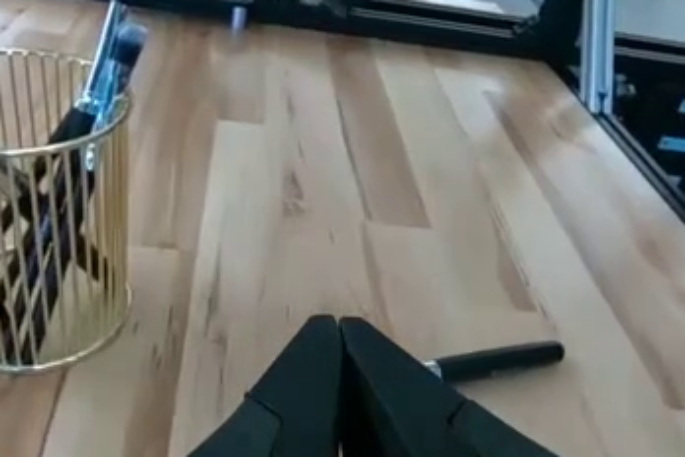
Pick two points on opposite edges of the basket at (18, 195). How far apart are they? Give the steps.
Real size ≈ 12.5 cm
Edge pixels: (10, 50), (10, 371)
Size in the image = 371 - 50 = 321 px
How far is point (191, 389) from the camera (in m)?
0.254
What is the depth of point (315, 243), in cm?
34.2
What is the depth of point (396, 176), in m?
0.409
